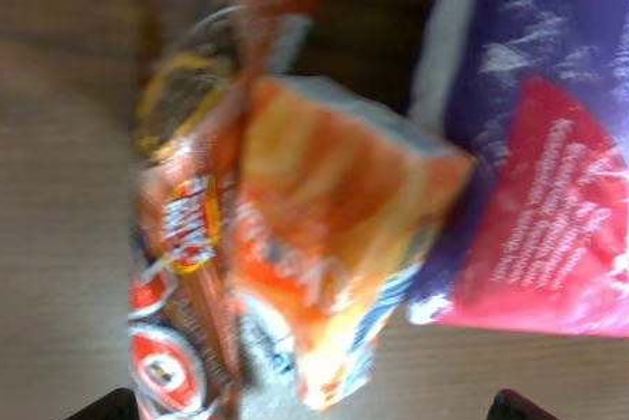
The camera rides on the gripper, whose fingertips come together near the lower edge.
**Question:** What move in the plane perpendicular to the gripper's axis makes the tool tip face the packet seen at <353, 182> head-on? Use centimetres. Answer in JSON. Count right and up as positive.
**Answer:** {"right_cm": 1.0, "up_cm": 4.4}

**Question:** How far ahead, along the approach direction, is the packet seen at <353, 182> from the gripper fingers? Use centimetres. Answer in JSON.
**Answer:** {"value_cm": 2.0}

